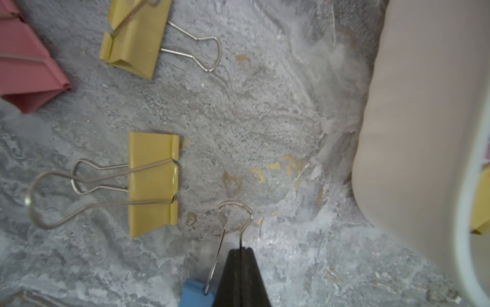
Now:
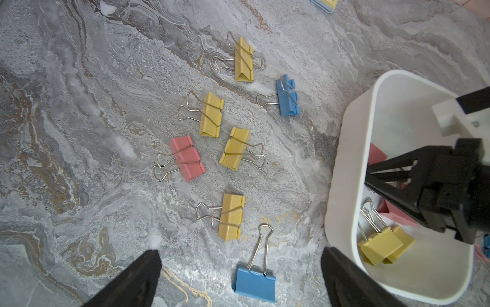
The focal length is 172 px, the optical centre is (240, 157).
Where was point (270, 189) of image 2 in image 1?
[238, 117]
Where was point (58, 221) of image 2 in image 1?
out of view
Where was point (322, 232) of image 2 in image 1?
[345, 190]
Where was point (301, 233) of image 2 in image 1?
[306, 198]
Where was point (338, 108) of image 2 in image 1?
out of view
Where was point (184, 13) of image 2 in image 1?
out of view
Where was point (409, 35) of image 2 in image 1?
out of view
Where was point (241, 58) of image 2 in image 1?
out of view
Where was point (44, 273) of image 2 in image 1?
out of view
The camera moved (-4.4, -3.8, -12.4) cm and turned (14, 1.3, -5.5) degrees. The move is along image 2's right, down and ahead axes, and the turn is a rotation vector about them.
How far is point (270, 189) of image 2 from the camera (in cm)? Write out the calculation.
In image 1: (238, 117)
Lens distortion: small
Corrected for the turn = (238, 117) rotated by (-14, -1.3, 5.5) degrees = (236, 159)
Shift in x = 236 − 270 = -34 px
Pixels from centre = 236 − 240 = -4 px
Depth = (focal length × move right − pixels from centre × move ahead) ÷ shift = (172 × (-4.4) − (-4) × (-12.4)) ÷ (-34) = (-756.8 − 49.6) ÷ (-34) = -806.4 ÷ (-34) = 23.7 cm
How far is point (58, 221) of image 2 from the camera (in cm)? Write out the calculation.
In image 1: out of view, so can't triangulate
Estimated depth ≈ 18.9 cm
